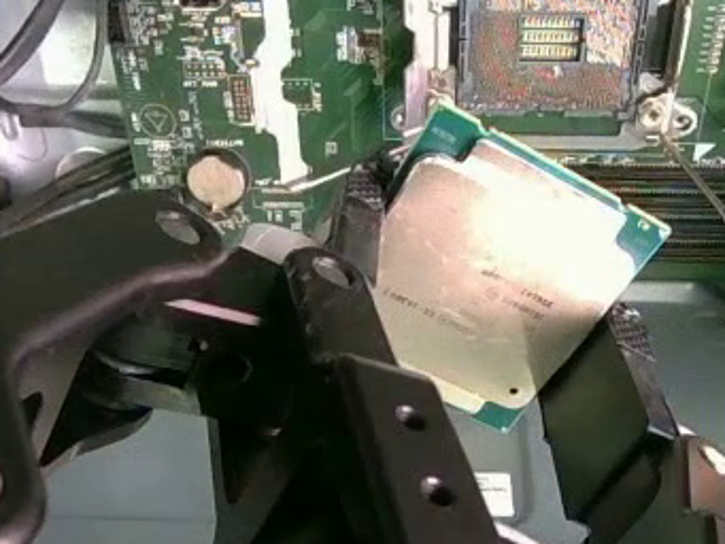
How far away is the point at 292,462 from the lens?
0.307ft

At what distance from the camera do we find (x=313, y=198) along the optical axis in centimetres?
30.9

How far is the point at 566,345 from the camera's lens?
0.149m

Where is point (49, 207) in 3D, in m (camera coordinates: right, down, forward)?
(-0.118, -0.024, 0.329)

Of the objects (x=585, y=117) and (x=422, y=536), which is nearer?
(x=422, y=536)

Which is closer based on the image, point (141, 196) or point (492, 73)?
point (141, 196)

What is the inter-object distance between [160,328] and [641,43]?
21.1 cm

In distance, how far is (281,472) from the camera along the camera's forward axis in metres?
0.095

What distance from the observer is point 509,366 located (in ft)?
0.499

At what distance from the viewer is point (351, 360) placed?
0.093 m

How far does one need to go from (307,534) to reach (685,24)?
0.232 meters

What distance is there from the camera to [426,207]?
138mm

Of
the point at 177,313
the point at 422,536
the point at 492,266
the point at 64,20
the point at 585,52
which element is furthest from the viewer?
the point at 64,20

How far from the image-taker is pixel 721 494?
109 mm

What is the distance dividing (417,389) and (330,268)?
30mm

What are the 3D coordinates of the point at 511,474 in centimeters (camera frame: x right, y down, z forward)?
(4.2, 5.8, 23.4)

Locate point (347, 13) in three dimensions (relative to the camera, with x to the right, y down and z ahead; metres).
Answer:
(-0.004, -0.082, 0.273)

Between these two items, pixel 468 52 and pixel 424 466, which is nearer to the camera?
pixel 424 466

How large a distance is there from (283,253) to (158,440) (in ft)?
0.482

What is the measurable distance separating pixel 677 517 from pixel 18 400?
0.078m

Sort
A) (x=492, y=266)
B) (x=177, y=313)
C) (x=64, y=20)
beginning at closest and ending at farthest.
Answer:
(x=177, y=313), (x=492, y=266), (x=64, y=20)

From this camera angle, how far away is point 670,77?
10.60 inches

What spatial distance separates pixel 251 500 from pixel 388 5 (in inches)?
8.04
